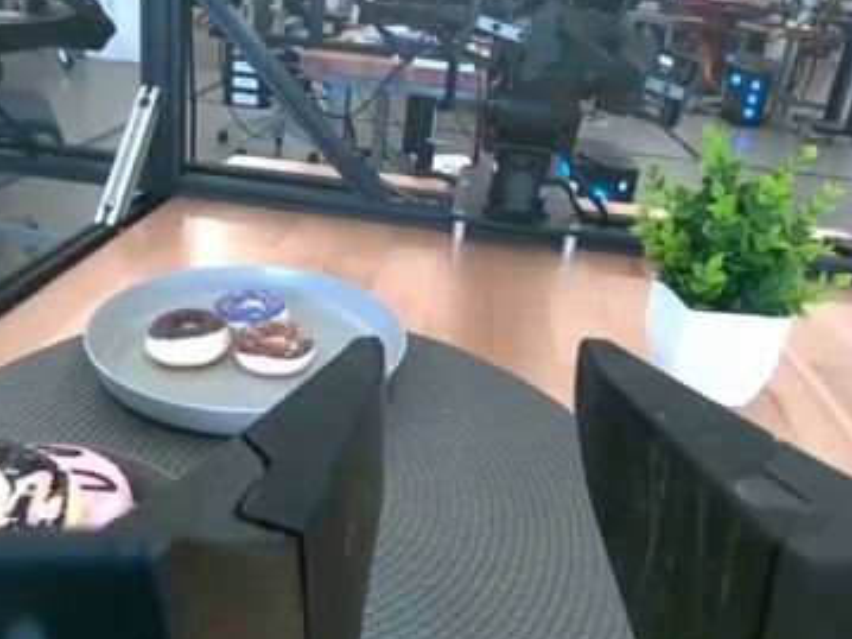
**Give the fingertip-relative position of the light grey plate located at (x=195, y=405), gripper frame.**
11.1 centimetres left, then 14.6 centimetres down, then 23.9 centimetres forward

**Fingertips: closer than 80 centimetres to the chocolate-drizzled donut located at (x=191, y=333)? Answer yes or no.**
yes

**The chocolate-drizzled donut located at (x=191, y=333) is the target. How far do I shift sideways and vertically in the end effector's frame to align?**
13.4 centimetres left, then 14.5 centimetres down

